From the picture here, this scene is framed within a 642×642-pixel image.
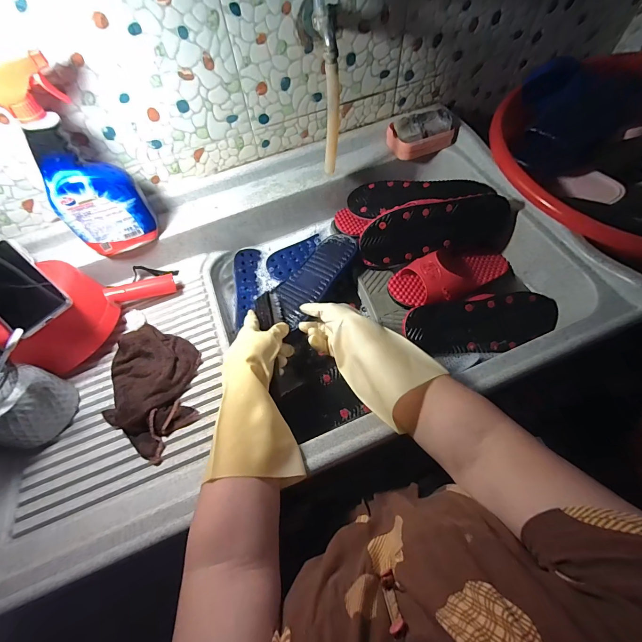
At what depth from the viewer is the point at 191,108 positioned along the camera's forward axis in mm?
512

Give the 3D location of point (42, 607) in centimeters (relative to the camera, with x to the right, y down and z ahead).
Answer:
(-63.9, 65.8, 72.8)

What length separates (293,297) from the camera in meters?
0.577

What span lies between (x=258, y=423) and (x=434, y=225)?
1.416ft

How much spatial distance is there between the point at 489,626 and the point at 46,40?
27.77 inches

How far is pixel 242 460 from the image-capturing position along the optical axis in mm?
340

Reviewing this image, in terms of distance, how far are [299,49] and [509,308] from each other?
0.544m

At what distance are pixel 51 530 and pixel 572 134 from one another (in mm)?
1032

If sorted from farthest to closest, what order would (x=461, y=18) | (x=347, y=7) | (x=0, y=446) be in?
(x=461, y=18)
(x=347, y=7)
(x=0, y=446)

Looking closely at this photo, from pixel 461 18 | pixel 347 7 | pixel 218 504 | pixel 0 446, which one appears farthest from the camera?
pixel 461 18

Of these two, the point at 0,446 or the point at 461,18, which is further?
the point at 461,18

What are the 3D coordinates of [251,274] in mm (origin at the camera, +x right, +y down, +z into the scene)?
(-143, -95, 648)

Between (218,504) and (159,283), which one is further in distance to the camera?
(159,283)

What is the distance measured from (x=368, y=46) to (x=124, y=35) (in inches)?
14.66

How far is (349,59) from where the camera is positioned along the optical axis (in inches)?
21.44

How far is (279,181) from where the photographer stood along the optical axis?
25.01 inches

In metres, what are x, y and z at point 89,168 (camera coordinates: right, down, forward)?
(-0.341, -0.225, 0.467)

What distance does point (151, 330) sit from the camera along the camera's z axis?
1.740ft

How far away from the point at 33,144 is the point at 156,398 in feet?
1.234

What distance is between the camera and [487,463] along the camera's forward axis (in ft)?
0.910

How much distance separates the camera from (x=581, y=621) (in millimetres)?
149

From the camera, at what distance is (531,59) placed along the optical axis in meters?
0.675
